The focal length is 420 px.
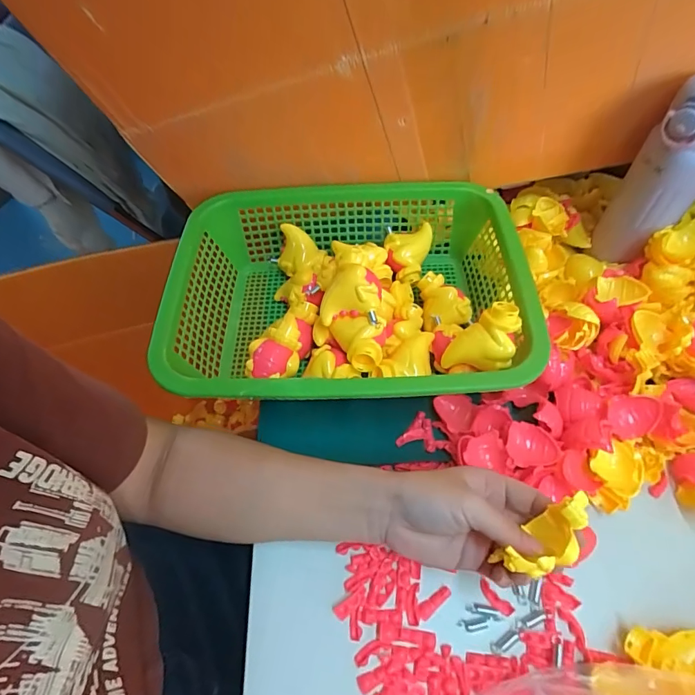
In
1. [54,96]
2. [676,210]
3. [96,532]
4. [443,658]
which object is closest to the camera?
[96,532]

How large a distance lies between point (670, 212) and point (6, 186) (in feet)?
3.17

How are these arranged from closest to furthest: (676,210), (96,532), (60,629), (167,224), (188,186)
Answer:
1. (60,629)
2. (96,532)
3. (676,210)
4. (188,186)
5. (167,224)

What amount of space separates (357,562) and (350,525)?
55 millimetres

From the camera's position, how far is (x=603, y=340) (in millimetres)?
435

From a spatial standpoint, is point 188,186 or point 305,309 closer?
point 305,309

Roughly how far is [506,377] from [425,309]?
0.14m

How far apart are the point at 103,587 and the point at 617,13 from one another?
21.71 inches

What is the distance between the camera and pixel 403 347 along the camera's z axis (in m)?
0.42

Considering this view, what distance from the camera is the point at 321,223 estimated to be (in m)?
0.51

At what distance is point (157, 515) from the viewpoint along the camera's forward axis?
35.2cm

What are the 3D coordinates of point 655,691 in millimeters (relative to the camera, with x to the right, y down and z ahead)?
(192, 214, 264)

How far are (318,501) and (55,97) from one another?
94.9cm

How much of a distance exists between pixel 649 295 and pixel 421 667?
15.51 inches

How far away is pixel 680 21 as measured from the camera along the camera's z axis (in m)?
0.33

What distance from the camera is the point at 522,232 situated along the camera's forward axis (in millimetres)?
493

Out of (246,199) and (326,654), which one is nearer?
(326,654)

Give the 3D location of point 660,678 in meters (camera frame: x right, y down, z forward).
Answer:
(0.198, 0.210, 0.269)

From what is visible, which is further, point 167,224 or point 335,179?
point 167,224

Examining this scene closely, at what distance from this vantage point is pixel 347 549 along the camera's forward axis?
358 millimetres

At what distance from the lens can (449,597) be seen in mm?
336

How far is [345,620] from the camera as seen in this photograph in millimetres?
332

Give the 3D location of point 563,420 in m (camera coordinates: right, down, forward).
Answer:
(0.199, 0.067, 0.389)
